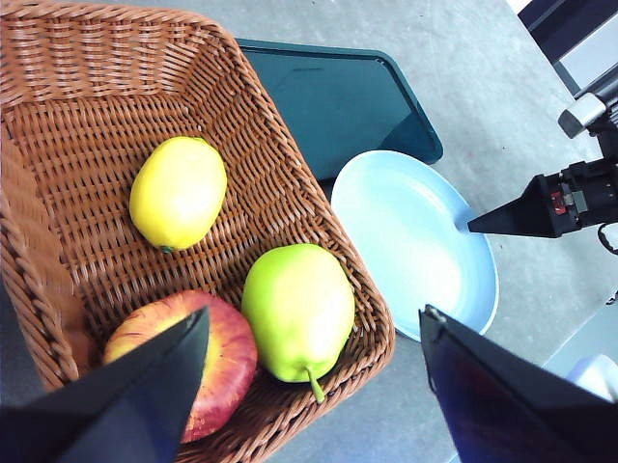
- Please state the horizontal and vertical adjustment that aligns the gripper's axis with the lemon near (177,191). Reply in plain English.
- The move is 8.3 cm to the left and 0.2 cm up.
- What does the arm have to do, in the gripper's frame, to bring its fingertips to the black tray near (329,96)? Reply in plain English.
- You'd move 1.3 cm to the right, 4.2 cm up and 38.5 cm forward.
- Does the end effector have to travel left to line up with the green fruit near (298,310)? Answer yes or no.
- yes
- How far sideways must you move the gripper to be aligned with the basket near (58,116)? Reply in plain English.
- Something like 17.7 cm to the left.
- Looking at this photo, what's the depth of the basket near (58,116)? Reply in plain English.
- That's 30.1 cm.
